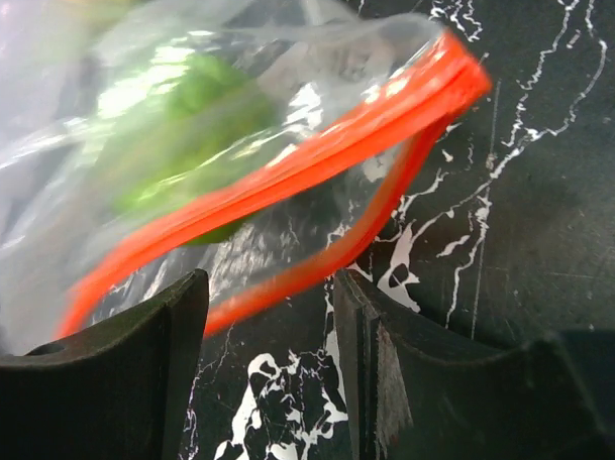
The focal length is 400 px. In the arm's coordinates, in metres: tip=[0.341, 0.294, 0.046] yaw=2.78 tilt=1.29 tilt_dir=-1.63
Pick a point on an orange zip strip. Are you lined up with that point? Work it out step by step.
Orange zip strip: at (418, 101)
Where the gripper would land if it went straight down: (323, 283)
Error right in the picture: about 0.068 m
Error up in the picture: about 0.038 m
Picture right, in the arm's axes = (cos(yaw), sin(yaw)) = (cos(2.78), sin(2.78)) = (-0.935, 0.354)
Picture up, in the arm's axes = (-sin(yaw), cos(yaw)) = (-0.354, -0.935)
Move = error right * picture right + error up * picture up = 0.068 * (-0.935, 0.354) + 0.038 * (-0.354, -0.935) = (-0.077, -0.011) m
Target = tip + move = (0.341, 0.294) + (-0.077, -0.011) = (0.264, 0.283) m
Distance to move = sqrt((-0.077)^2 + (-0.011)^2) = 0.078 m
Lined up (within 0.02 m)? 0.078 >= 0.02, so no
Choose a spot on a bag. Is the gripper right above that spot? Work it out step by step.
Bag: at (302, 93)
Where the gripper would land if it went straight down: (323, 283)
Error right in the picture: about -0.002 m
Error up in the picture: about 0.090 m
Picture right, in the arm's axes = (cos(yaw), sin(yaw)) = (cos(2.78), sin(2.78)) = (-0.935, 0.354)
Picture up, in the arm's axes = (-sin(yaw), cos(yaw)) = (-0.354, -0.935)
Move = error right * picture right + error up * picture up = -0.002 * (-0.935, 0.354) + 0.090 * (-0.354, -0.935) = (-0.030, -0.085) m
Target = tip + move = (0.341, 0.294) + (-0.030, -0.085) = (0.311, 0.209) m
Distance to move = sqrt((-0.030)^2 + (-0.085)^2) = 0.090 m
Lined up (within 0.02 m)? 0.090 >= 0.02, so no
